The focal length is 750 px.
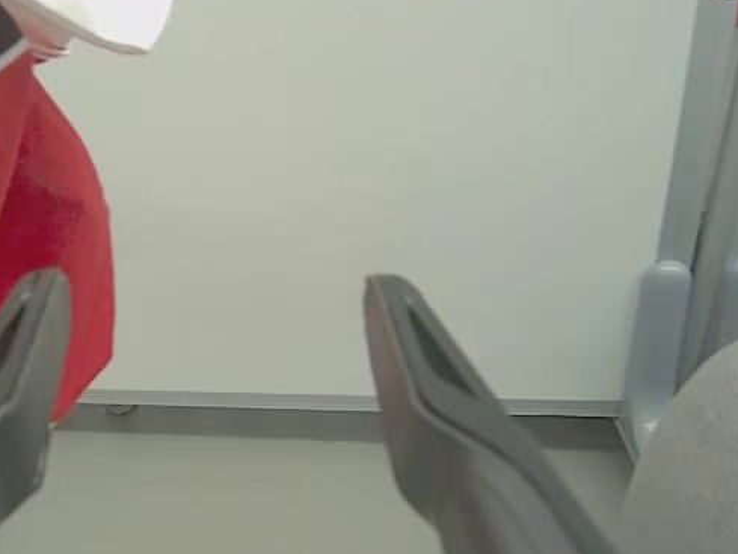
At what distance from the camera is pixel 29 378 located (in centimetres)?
8.4

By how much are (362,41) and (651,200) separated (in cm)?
28.9

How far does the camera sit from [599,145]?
2.277ft

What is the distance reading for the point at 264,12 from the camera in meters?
0.625

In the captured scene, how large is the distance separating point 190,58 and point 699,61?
0.419m

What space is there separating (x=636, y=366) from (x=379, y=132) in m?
0.338

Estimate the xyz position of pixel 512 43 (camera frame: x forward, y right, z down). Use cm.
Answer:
(64.8, 11.6, -19.4)

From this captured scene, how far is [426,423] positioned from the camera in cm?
8.8

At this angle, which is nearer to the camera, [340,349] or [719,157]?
[719,157]

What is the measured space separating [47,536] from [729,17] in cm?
77.7

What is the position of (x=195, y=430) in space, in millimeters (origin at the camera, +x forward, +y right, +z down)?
(875, -204, 185)

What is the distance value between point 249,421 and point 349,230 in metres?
0.301

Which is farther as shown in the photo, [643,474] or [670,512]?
[643,474]

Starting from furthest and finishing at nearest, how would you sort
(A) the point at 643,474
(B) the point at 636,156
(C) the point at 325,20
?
(B) the point at 636,156, (C) the point at 325,20, (A) the point at 643,474

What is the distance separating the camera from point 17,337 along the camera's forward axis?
3.48 inches

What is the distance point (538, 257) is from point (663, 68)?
19.0 centimetres

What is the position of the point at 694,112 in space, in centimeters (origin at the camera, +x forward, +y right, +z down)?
(68.7, 26.5, -13.8)

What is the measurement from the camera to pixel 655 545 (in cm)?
48.2

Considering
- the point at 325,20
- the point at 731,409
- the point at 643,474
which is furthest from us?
the point at 325,20

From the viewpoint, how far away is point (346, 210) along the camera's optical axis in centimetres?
71.6

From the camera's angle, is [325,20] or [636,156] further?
[636,156]

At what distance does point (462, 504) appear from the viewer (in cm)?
8.2

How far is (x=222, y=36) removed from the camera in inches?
24.94
